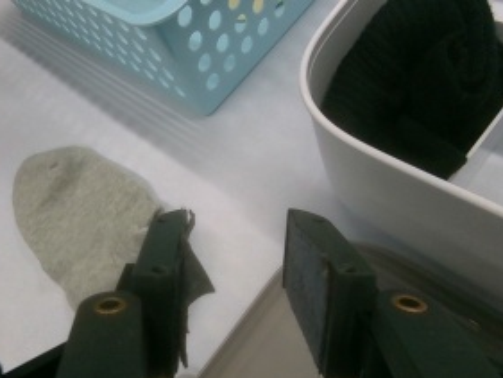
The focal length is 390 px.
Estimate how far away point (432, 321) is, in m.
0.064
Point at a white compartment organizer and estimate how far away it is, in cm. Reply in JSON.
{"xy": [491, 221], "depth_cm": 10.1}
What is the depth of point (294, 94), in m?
0.225
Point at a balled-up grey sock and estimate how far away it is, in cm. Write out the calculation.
Position in the image: (85, 203)
Opposite edges: (30, 249), (140, 180)
Apparent size = √((140 - 30)² + (249 - 180)²) = 130 px
Actual size ≈ 8.3 cm
Distance = focal length · actual size / apparent size = 390 · 8.3 / 130 = 24.9 cm
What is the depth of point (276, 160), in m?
0.212
